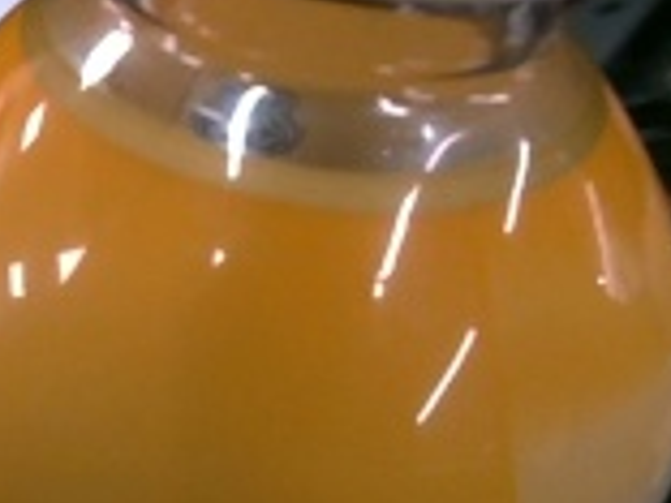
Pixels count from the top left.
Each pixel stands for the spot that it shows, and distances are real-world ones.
- the point at (329, 101)–the point at (45, 45) distance: 2.0 centimeters.
- the point at (582, 492) range from camera: 6.4 centimeters.
- the point at (45, 45) depth (from camera): 6.0 centimeters.
- greater camera distance (the point at (458, 462), the point at (668, 45)): The point at (668, 45).
- Euclidean distance the point at (277, 492) to the point at (668, 45): 12.6 centimeters.
